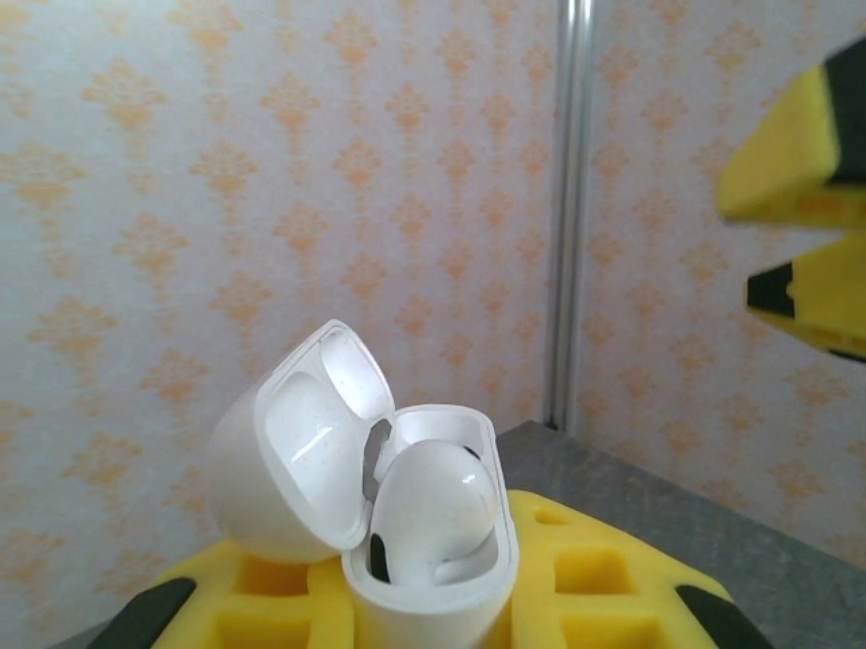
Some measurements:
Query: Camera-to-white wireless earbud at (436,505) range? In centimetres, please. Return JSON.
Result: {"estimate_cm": 6.4}
